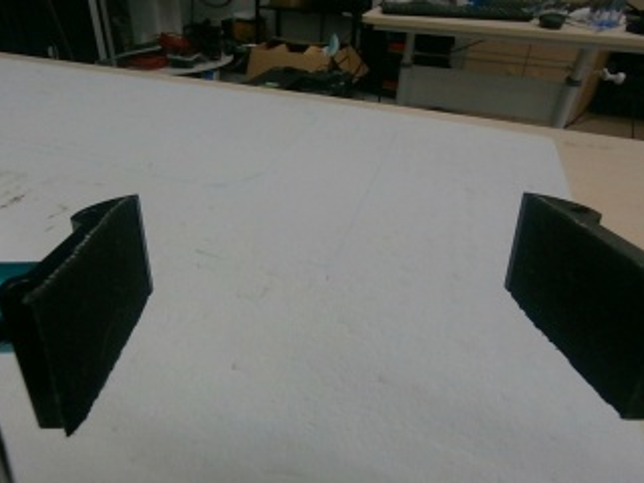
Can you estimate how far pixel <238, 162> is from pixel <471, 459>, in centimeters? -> 23.4cm
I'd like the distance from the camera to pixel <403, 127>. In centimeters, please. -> 38.3cm
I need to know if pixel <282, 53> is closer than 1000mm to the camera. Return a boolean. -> false
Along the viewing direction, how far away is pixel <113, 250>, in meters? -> 0.082m
